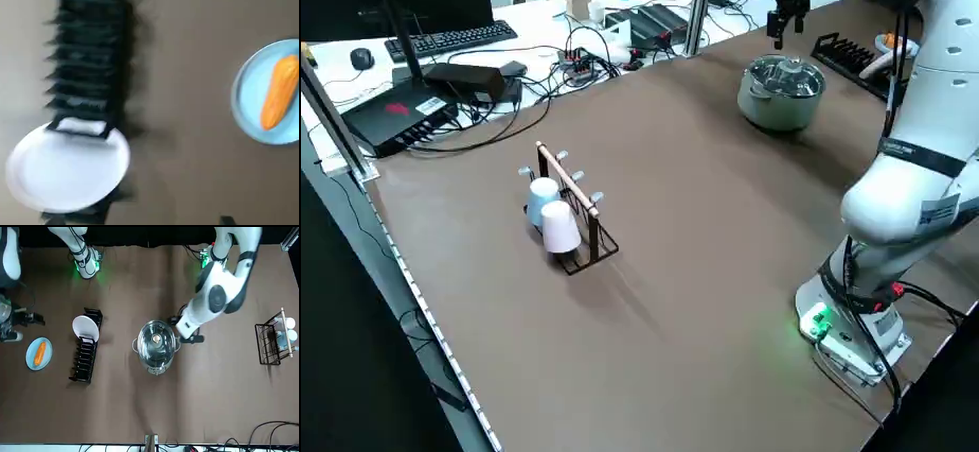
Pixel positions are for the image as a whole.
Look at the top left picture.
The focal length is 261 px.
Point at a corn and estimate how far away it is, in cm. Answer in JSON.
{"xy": [281, 91], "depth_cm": 44.3}
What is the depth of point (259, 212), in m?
0.56
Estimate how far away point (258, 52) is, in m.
0.45
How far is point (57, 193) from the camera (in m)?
0.39
